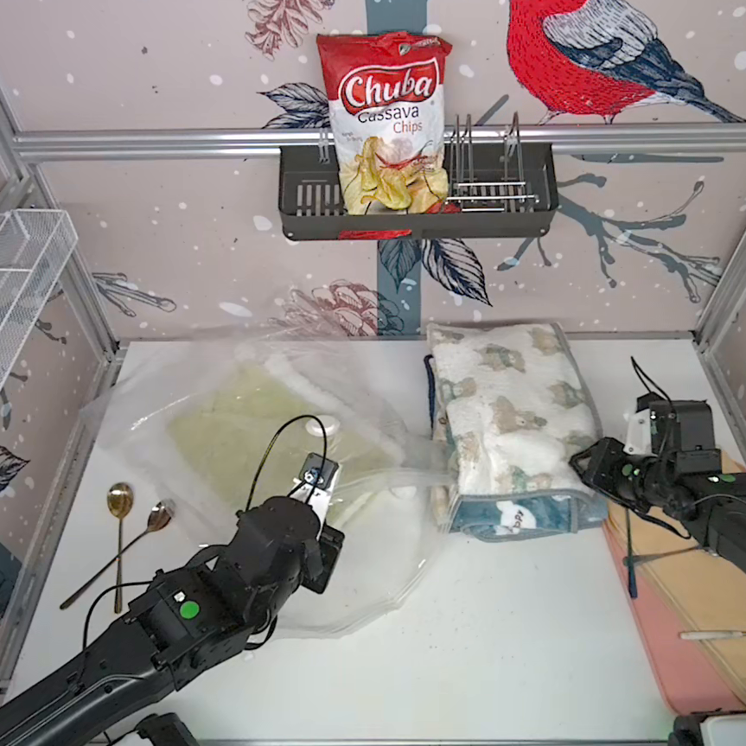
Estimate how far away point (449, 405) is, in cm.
92.8
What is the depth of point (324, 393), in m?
1.11
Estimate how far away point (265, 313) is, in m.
1.24
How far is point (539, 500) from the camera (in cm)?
88.7
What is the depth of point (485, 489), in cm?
86.6
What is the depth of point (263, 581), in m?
0.56
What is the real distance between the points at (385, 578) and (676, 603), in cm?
41.5
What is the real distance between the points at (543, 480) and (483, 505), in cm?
9.1
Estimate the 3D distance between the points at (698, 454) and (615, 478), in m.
0.12
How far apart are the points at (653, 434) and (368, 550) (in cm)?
44.5
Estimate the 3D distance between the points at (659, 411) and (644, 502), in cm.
11.9
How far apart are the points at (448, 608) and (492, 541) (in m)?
0.11
